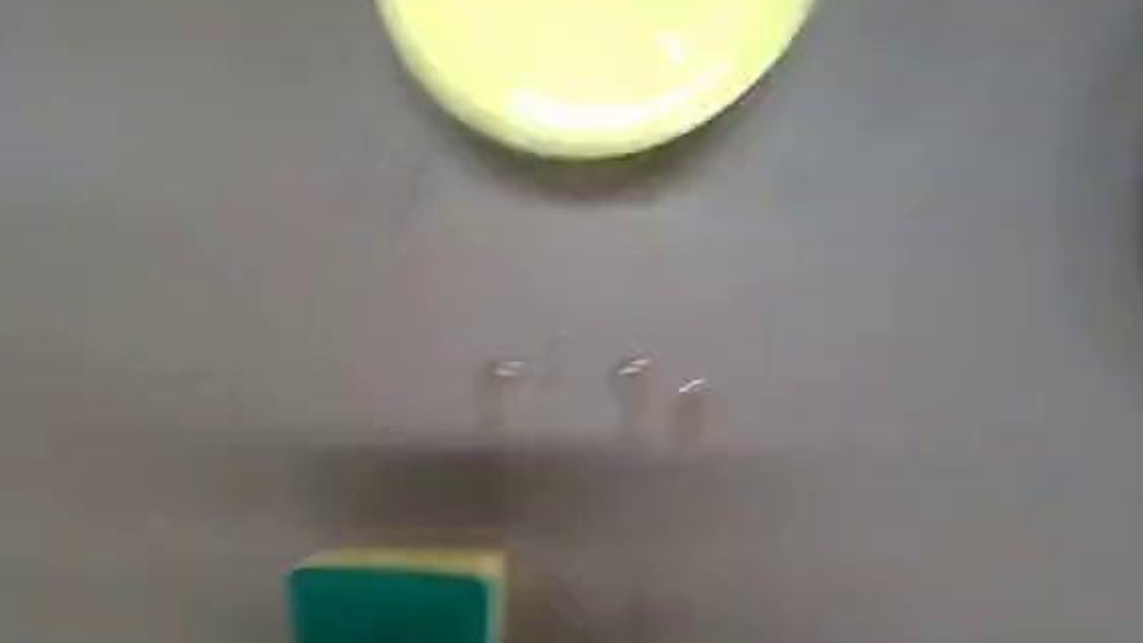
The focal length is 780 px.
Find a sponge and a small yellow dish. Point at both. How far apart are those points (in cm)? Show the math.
Sponge: at (398, 627), depth ≈ 24.0 cm
Small yellow dish: at (563, 49), depth ≈ 23.9 cm
Gap in the image plane ≈ 18.6 cm
Depth gap = 24.0 - 23.9 = 0.1 cm
Total distance = √(gap in the image plane² + depth gap²) = √(18.6² + 0.1²) = 18.6 cm
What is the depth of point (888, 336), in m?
0.254
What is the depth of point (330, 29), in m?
0.254
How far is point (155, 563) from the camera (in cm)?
28.6
